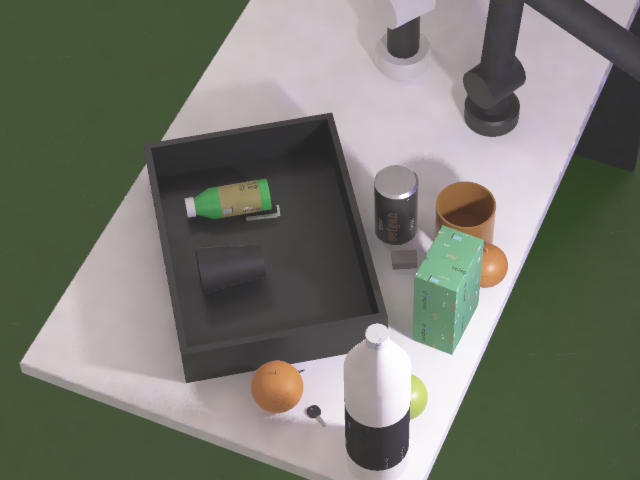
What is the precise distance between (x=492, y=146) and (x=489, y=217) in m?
0.168

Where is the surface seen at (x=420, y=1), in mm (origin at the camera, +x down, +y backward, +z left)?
(-378, -2726, -159)

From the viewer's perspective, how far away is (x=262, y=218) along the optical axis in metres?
2.666

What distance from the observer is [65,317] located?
2571mm

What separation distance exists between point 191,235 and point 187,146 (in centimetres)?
14.2

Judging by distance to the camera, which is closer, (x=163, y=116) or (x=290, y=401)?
(x=290, y=401)

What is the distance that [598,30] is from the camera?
8.291ft

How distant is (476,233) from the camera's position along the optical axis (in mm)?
2564

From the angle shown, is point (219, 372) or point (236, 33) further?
point (236, 33)

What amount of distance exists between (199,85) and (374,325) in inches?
31.91

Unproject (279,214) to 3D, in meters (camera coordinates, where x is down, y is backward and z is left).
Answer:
(-0.040, -2.667, 0.063)

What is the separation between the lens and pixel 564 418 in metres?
3.256

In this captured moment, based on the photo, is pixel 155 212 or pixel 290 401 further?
pixel 155 212

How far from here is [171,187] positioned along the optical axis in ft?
8.900

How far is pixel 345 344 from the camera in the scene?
249.8cm

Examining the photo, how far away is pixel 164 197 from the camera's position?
8.861ft

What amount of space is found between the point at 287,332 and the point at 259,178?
35.4 cm
